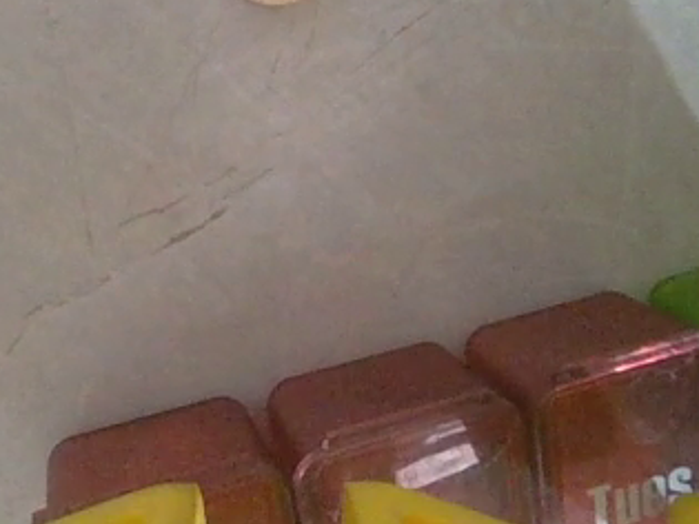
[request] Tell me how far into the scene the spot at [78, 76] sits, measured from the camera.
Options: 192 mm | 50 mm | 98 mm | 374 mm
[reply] 98 mm
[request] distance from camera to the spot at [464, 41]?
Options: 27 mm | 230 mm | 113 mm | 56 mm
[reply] 113 mm
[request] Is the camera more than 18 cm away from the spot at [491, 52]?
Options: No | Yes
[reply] No
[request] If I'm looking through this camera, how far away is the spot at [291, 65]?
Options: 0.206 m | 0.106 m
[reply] 0.106 m
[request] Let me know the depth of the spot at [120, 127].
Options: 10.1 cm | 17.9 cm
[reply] 10.1 cm
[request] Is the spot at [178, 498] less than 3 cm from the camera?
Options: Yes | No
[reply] No
